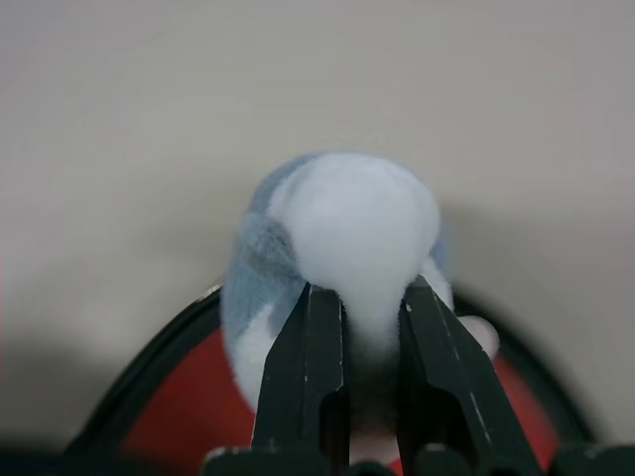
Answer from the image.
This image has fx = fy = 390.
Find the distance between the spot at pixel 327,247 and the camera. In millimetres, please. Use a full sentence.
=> The spot at pixel 327,247 has a depth from the camera of 72 millimetres.
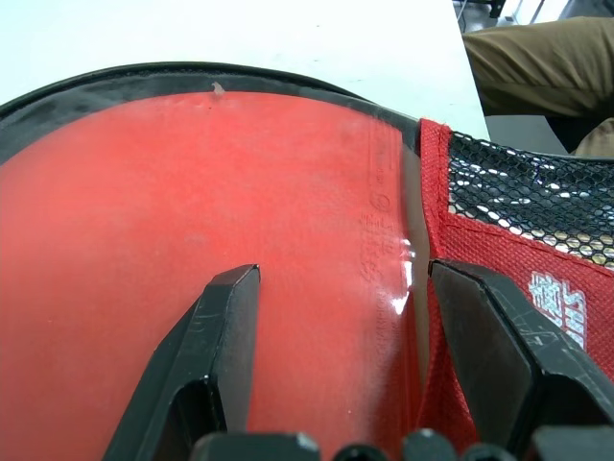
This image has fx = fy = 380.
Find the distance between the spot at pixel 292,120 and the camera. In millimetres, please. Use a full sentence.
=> The spot at pixel 292,120 has a depth from the camera of 156 millimetres.
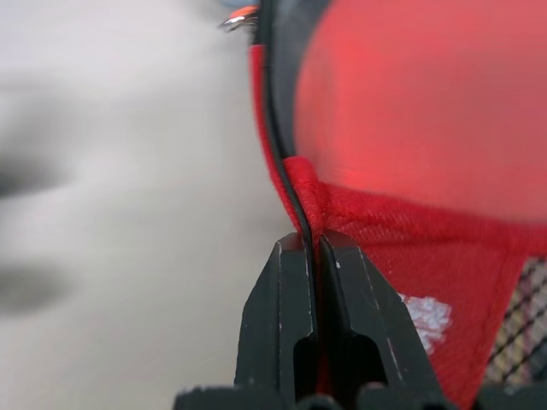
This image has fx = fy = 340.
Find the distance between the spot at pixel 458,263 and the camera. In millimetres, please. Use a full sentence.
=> The spot at pixel 458,263 has a depth from the camera of 100 millimetres.
